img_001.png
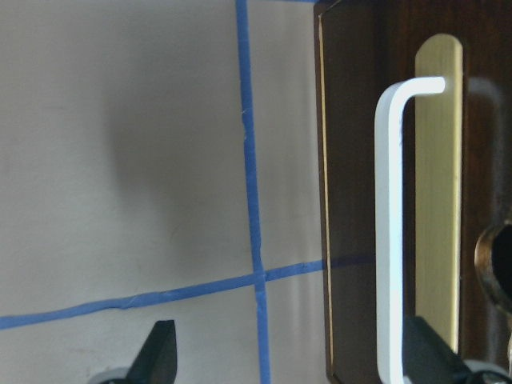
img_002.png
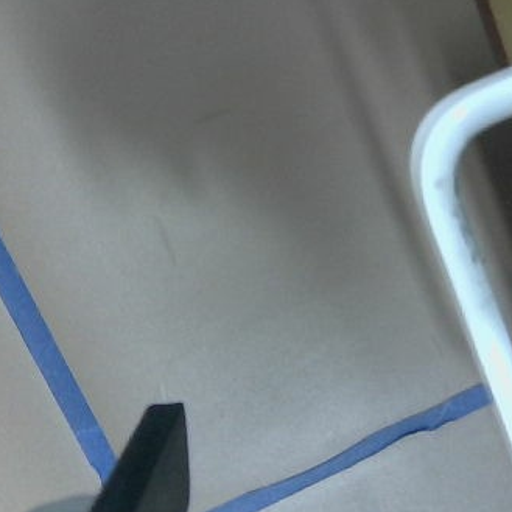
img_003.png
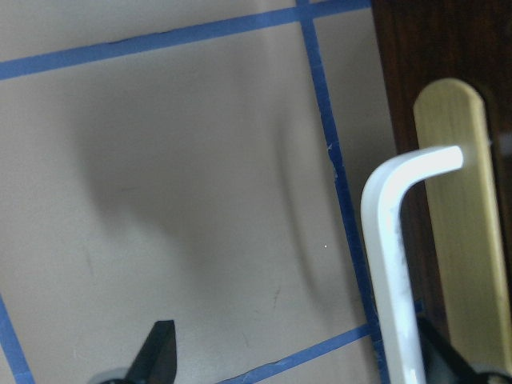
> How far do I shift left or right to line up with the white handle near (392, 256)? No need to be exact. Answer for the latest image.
37 mm right
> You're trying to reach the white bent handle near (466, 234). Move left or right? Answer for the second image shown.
right
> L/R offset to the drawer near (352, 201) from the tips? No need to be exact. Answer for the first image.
60 mm right
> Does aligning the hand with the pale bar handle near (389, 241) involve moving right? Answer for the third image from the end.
yes
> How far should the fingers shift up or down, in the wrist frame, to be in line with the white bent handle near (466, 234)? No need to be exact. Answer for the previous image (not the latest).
45 mm up
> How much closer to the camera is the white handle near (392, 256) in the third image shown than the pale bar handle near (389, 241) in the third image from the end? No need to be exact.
48 mm
